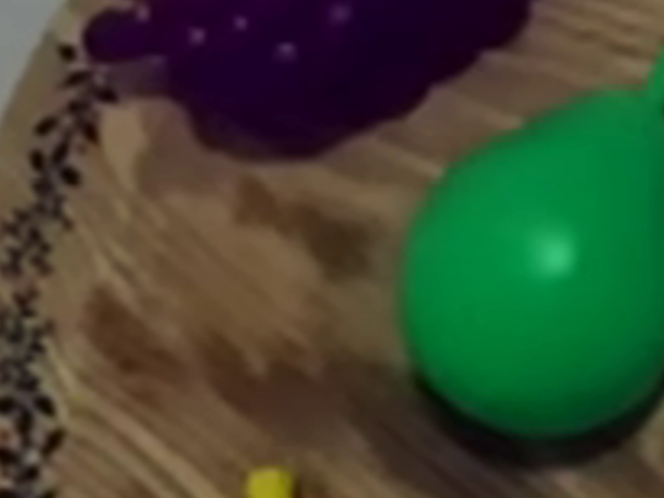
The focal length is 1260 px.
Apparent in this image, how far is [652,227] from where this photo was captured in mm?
258

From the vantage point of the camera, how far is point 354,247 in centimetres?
33.6

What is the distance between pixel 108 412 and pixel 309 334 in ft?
0.20

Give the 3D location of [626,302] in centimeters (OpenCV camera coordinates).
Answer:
(6.1, 1.1, 25.4)

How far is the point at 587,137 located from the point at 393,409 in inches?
3.62

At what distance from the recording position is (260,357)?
33.5 centimetres

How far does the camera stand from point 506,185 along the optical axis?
0.26 metres

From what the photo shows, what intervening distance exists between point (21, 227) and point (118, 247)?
33 millimetres

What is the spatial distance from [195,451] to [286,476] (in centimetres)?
3.0

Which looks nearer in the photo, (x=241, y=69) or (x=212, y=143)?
(x=241, y=69)

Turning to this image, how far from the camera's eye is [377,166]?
1.123 ft

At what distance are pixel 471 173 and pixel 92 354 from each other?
0.430ft

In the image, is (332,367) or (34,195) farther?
(34,195)

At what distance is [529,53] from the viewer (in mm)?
337

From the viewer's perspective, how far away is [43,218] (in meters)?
0.36

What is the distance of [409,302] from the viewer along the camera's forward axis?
0.27 m

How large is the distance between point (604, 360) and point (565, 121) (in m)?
0.05

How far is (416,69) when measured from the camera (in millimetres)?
330

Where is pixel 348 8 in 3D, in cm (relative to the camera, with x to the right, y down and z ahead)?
(0.4, -6.1, 31.1)

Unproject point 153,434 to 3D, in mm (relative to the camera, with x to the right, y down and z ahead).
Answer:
(-48, 50, 333)
